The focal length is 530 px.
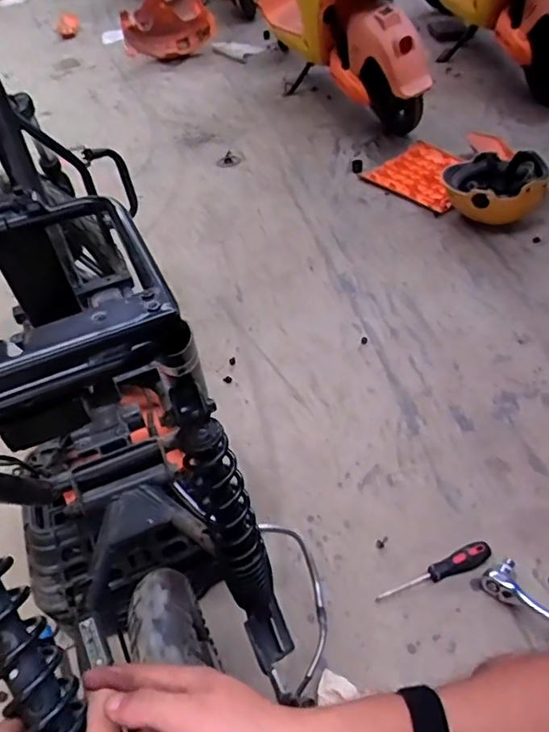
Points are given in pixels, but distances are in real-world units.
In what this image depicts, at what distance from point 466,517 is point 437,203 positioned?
3.450 ft

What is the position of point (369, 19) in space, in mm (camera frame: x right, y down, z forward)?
(293, -1067, 1614)

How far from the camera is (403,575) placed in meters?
0.87

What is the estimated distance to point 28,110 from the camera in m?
0.97

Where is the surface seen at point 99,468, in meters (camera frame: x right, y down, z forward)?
(-0.222, 0.130, 0.667)

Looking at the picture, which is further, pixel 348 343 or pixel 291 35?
pixel 291 35

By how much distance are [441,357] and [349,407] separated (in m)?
0.26

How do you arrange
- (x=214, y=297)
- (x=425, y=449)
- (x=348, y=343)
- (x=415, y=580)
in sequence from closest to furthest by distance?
(x=415, y=580) < (x=425, y=449) < (x=348, y=343) < (x=214, y=297)

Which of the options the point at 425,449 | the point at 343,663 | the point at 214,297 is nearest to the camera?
the point at 343,663

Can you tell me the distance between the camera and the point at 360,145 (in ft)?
6.25

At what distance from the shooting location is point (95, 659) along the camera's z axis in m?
0.58

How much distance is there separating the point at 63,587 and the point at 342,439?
56.8 cm

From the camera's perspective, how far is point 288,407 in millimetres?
1124

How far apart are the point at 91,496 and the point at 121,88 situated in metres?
2.44

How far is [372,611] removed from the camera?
32.93 inches

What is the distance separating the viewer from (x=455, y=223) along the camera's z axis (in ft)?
5.15

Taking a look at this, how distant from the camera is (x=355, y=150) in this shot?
1.90 meters

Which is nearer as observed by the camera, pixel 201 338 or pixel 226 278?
pixel 201 338

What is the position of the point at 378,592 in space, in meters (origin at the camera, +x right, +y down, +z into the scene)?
(0.166, 0.362, 0.858)

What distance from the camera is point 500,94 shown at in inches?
85.06

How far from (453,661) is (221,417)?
595mm

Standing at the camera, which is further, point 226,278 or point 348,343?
point 226,278

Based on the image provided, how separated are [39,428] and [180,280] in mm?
1187
